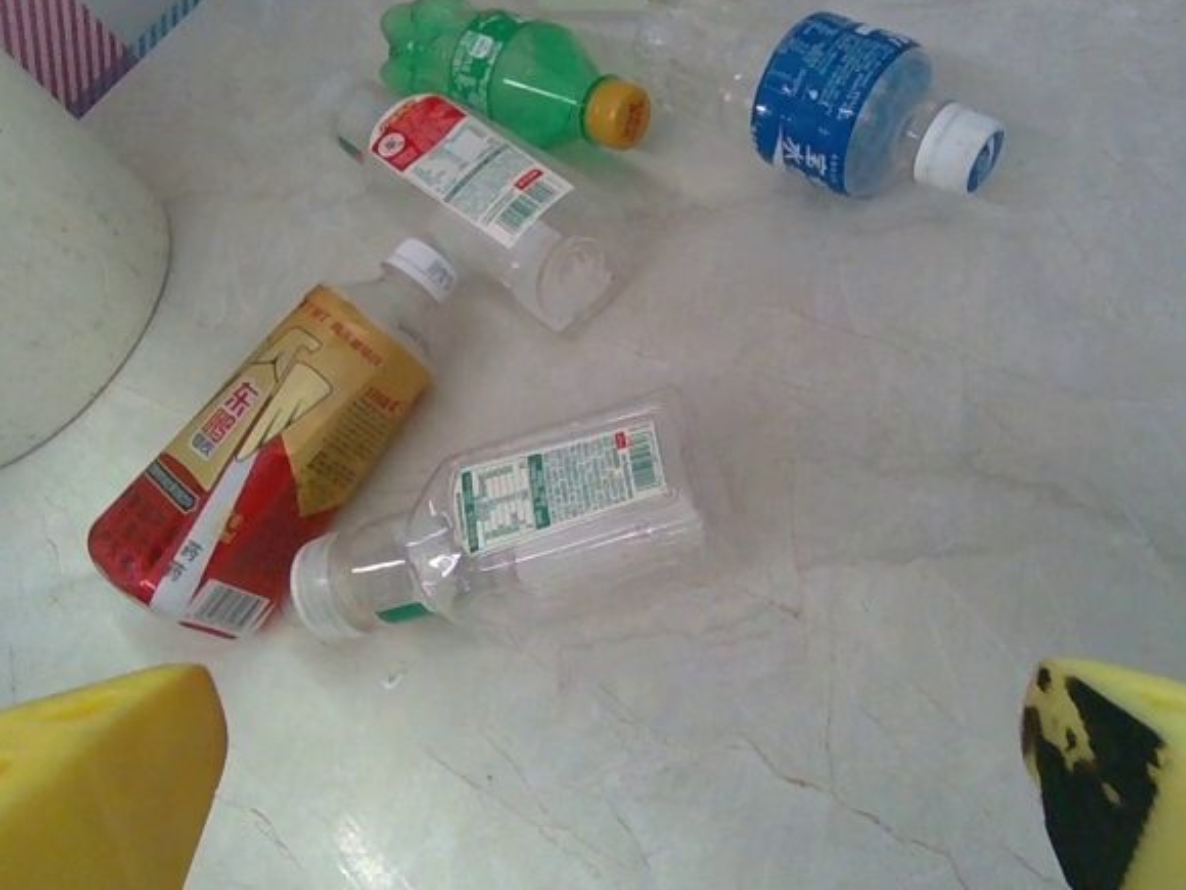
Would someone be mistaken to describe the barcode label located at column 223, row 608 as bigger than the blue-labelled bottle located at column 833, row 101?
yes

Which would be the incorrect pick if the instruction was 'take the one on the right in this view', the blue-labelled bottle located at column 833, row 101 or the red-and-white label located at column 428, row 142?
the red-and-white label

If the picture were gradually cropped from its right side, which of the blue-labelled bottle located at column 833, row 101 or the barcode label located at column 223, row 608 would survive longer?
the barcode label

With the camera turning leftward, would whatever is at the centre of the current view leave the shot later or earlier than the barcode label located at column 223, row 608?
earlier

